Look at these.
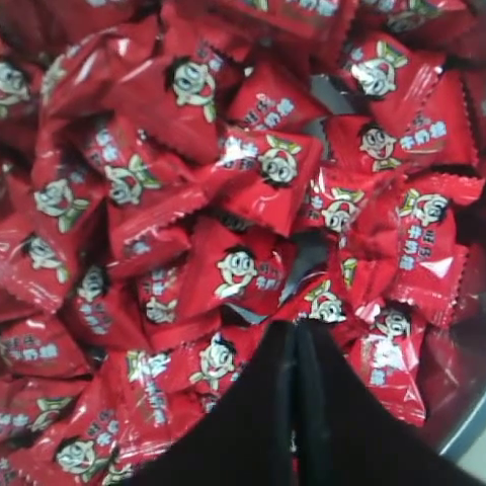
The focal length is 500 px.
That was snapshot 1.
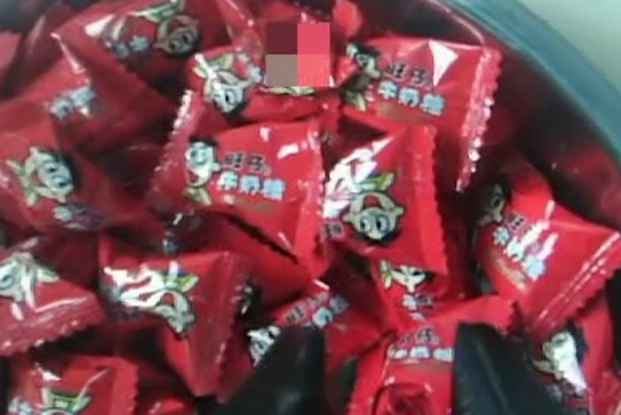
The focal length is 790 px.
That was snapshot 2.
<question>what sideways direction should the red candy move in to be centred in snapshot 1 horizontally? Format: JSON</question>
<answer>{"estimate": "right"}</answer>
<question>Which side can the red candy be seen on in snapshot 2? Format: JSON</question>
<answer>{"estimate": "right"}</answer>
